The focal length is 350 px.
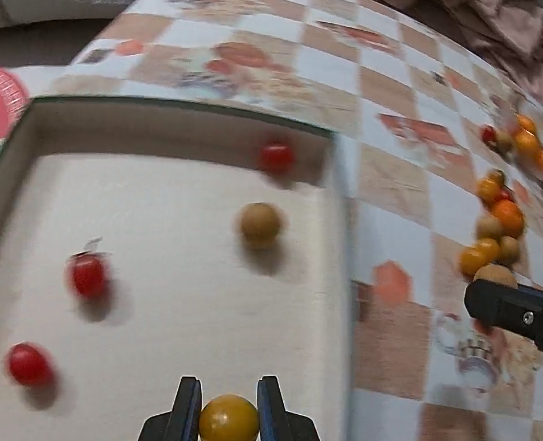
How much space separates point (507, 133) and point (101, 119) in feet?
1.35

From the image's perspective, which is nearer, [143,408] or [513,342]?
[143,408]

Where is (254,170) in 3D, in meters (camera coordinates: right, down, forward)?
(-0.011, -0.034, 0.235)

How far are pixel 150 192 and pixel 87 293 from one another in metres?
0.08

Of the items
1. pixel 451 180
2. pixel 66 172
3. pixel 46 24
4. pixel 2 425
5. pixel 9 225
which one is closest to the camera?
pixel 2 425

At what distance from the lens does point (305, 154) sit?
0.24 m

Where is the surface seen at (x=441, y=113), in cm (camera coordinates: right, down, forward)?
(18.8, -12.7, 34.9)

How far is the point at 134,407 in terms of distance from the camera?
14.0 centimetres

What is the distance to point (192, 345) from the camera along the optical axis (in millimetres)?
164

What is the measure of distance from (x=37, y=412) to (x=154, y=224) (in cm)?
12.3

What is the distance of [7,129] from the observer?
0.44m

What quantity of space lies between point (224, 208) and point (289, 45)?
0.738ft

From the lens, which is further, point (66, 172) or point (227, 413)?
point (66, 172)

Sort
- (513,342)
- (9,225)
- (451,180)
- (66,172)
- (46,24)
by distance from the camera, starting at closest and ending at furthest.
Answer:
(9,225)
(66,172)
(513,342)
(451,180)
(46,24)

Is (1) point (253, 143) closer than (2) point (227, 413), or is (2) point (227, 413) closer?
(2) point (227, 413)

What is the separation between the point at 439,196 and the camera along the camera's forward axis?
0.905 feet

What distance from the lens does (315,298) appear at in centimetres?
19.7

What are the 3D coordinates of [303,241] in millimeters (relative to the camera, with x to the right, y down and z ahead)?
(20, 12, 215)

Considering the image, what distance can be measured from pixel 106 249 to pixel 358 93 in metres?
0.26

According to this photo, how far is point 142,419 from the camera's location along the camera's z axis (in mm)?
138

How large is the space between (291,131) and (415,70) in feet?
0.87

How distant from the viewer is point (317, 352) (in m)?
0.18

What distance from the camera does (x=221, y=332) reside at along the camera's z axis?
172 millimetres
